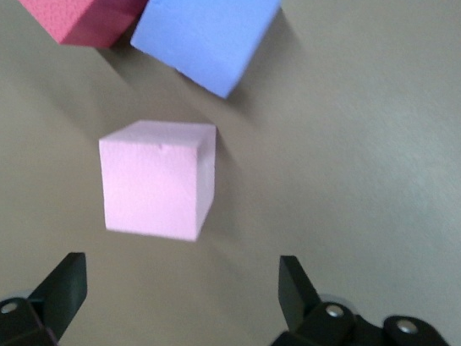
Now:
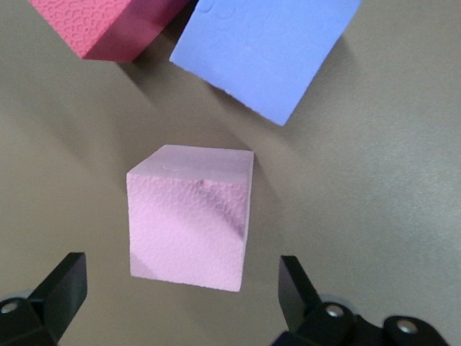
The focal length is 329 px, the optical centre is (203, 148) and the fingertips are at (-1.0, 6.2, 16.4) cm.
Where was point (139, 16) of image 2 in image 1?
[108, 7]
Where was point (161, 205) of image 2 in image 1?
[128, 167]
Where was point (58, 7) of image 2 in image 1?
[39, 0]
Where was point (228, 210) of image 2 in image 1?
[183, 170]
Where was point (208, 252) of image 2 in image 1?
[168, 207]
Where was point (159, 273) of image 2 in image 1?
[129, 226]
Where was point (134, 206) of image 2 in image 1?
[106, 168]
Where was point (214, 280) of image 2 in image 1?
[174, 231]
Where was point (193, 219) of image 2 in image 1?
[154, 178]
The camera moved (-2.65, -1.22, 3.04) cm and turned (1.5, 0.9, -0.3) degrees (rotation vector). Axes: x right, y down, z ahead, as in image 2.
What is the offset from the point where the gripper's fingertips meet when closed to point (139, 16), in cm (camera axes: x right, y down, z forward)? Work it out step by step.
Match in image 1: (108, 7)
Lens distortion: small
Corrected for the turn = (108, 7) rotated by (-1.5, -0.9, 0.3) degrees = (104, 16)
Parallax in x = 104 − 139 = -35 px
Pixels from centre = 104 − 203 = -99 px
Depth = (focal length × move right − pixels from centre × move ahead) ÷ parallax = (329 × (-2.65) − (-99) × 3.04) ÷ (-35) = (-871.85 − (-300.96)) ÷ (-35) = -570.89 ÷ (-35) = 16.3 cm
Right of the camera = (x − centre x) × depth ÷ focal length = (139 − 203) × 16.3 ÷ 329 = -3.2 cm
Down from the camera = (y − centre y) × depth ÷ focal length = (16 − 148) × 16.3 ÷ 329 = -6.5 cm
Offset = (right, down, depth) − fingertips = (-3.2, -6.5, 16.3) − (-1.0, 6.2, 16.4) = (-2.2, -12.7, -0.1) cm
Between the fingers? no
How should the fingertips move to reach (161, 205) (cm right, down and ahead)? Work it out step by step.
Match in image 1: (128, 167)
Lens distortion: small
Corrected for the turn = (128, 167) rotated by (-1.5, -0.9, 0.3) degrees = (122, 175)
Parallax in x = 122 − 161 = -39 px
Pixels from centre = 122 − 203 = -81 px
Depth = (focal length × move right − pixels from centre × move ahead) ÷ parallax = (329 × (-2.65) − (-81) × 3.04) ÷ (-39) = (-871.85 − (-246.24)) ÷ (-39) = -625.61 ÷ (-39) = 16.0 cm
Right of the camera = (x − centre x) × depth ÷ focal length = (161 − 203) × 16.0 ÷ 329 = -2.0 cm
Down from the camera = (y − centre y) × depth ÷ focal length = (205 − 148) × 16.0 ÷ 329 = 2.8 cm
Offset = (right, down, depth) − fingertips = (-2.0, 2.8, 16.0) − (-1.0, 6.2, 16.4) = (-1.0, -3.4, -0.4) cm
Between the fingers? no
